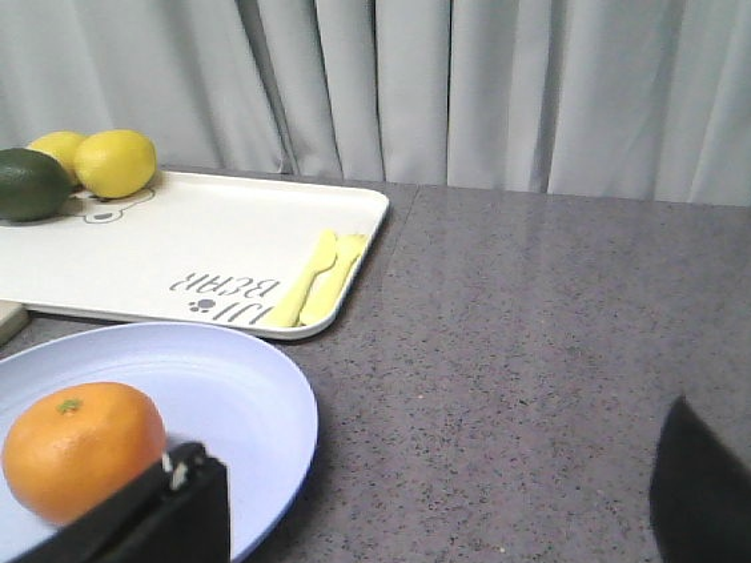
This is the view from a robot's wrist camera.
Which is it in the photo: is the orange at pixel x=87, y=438 to the left or to the right of the plate at pixel x=227, y=391? Answer: left
Suppose the gripper extends 40 cm forward. Do the fingertips end up beyond the point level with the orange at pixel x=87, y=438? Answer: yes
